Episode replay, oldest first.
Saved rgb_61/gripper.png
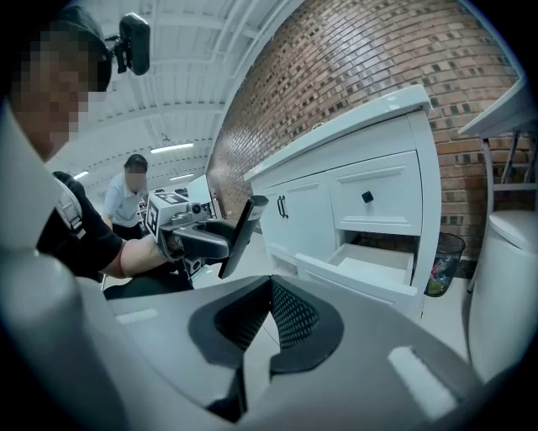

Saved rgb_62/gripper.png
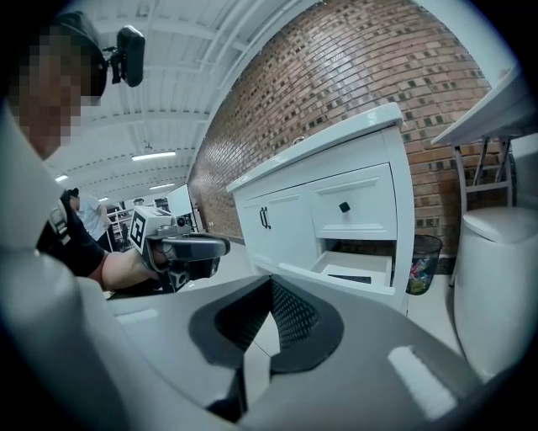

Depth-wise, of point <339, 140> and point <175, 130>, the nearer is point <339, 140>.
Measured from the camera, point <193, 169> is 4.08 m away.
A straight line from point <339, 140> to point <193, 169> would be 5.01 m long.
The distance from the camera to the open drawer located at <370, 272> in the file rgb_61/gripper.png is 0.33 m.
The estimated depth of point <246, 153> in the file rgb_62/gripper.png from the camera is 1.47 m.
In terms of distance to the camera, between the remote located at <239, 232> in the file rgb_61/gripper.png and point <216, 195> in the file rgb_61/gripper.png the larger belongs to point <216, 195> in the file rgb_61/gripper.png.
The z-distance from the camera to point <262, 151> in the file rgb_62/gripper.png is 1.27 m.
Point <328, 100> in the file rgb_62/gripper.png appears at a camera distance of 0.66 m.
